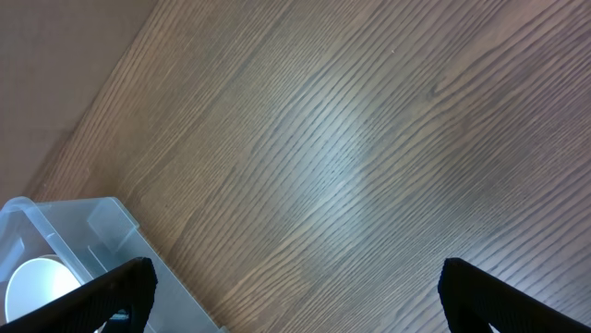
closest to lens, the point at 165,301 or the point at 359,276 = The point at 359,276
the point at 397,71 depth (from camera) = 354 millimetres
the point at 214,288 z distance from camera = 447 millimetres
